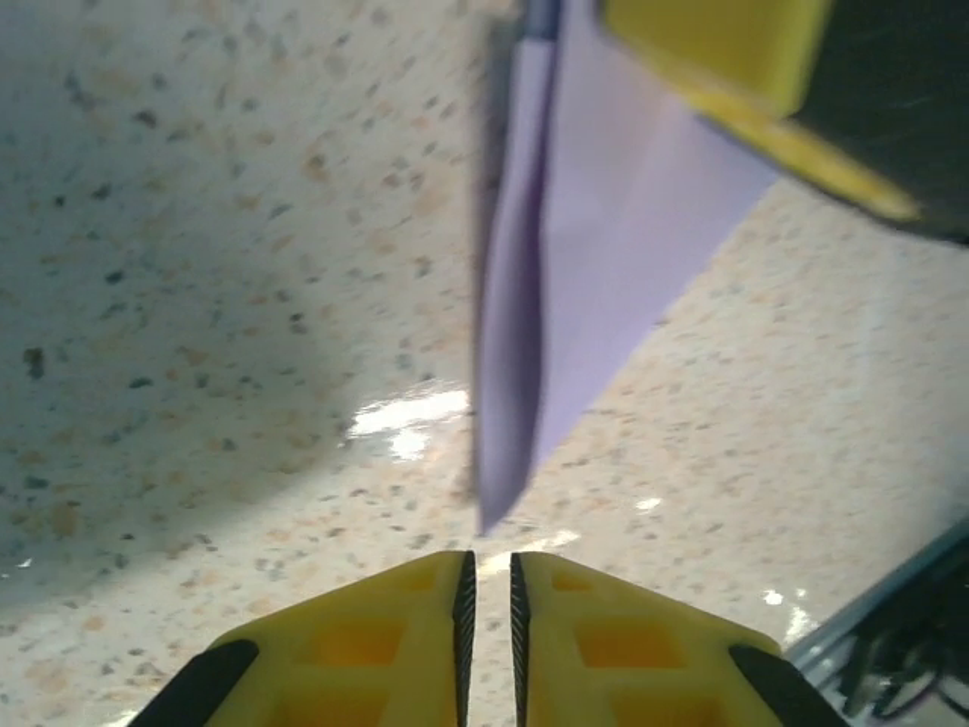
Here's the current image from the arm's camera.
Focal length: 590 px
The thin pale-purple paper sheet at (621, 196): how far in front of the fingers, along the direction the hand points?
2.4 inches.
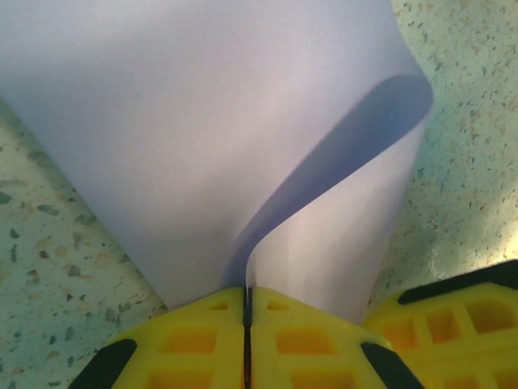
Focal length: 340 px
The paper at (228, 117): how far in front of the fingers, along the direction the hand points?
0.4 inches.
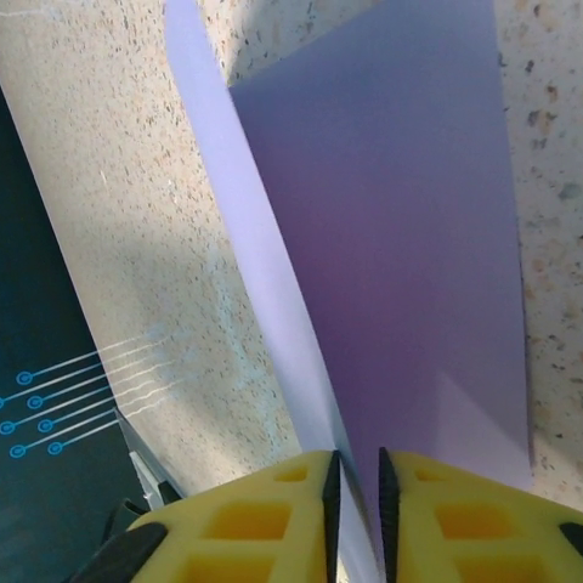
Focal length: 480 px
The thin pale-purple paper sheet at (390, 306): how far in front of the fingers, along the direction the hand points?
0.9 inches.
